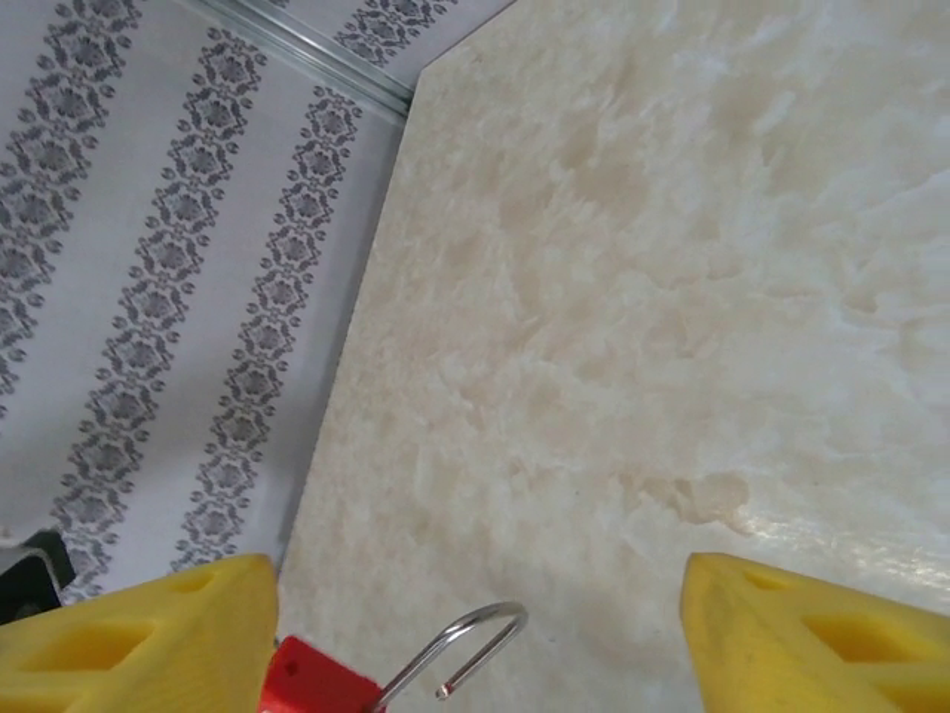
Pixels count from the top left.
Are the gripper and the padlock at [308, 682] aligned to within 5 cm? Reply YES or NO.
NO.

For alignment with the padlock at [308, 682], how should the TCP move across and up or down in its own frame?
Left 5.0 cm and down 8.9 cm.

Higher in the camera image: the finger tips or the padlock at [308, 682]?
The finger tips.

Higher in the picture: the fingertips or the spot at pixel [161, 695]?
The fingertips.

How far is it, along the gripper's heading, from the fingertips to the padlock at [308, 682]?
4.6 cm.

